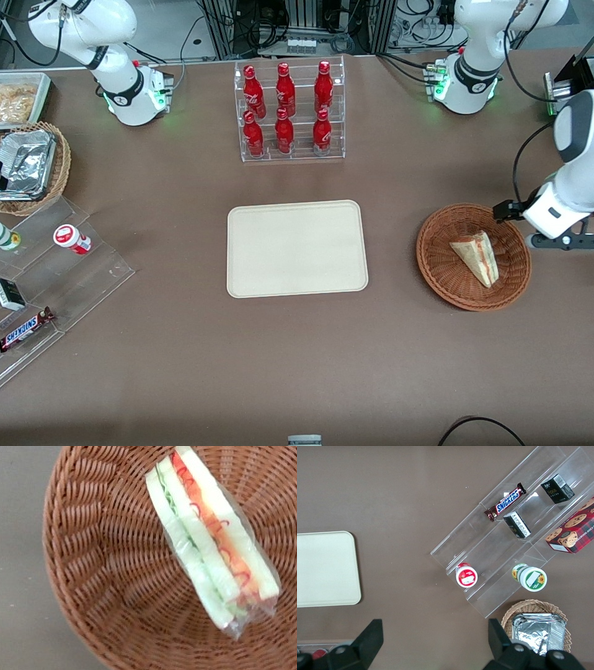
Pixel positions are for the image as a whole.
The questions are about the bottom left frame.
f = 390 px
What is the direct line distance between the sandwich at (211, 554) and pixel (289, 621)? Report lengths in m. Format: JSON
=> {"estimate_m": 0.148}
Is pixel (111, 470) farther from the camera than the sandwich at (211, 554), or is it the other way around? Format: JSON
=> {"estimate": "pixel (111, 470)"}
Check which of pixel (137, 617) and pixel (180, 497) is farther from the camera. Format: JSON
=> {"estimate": "pixel (137, 617)"}
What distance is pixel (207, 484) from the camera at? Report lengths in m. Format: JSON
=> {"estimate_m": 0.277}
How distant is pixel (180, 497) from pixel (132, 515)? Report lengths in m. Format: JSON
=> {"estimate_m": 0.072}
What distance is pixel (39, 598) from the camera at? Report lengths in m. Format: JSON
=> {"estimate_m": 0.399}
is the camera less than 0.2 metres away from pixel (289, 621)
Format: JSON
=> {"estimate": false}
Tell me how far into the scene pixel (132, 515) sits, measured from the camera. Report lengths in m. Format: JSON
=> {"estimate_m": 0.349}
